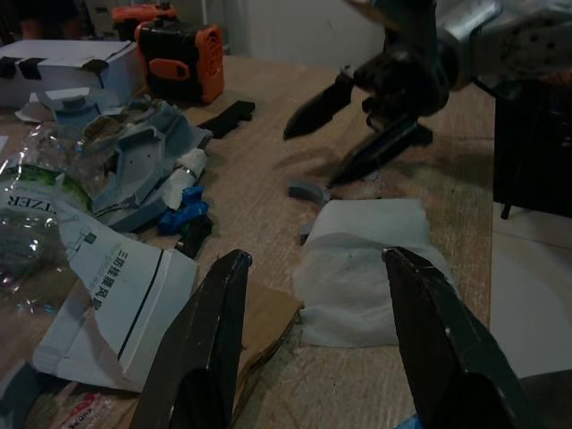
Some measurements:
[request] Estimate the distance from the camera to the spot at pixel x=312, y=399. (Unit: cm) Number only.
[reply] 17.7
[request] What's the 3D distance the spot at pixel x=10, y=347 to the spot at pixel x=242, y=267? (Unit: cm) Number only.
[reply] 17.7
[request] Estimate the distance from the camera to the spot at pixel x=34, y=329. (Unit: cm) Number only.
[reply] 20.2
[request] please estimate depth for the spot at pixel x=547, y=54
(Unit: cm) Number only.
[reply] 26.8
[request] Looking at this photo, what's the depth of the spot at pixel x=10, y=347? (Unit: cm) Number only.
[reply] 19.6
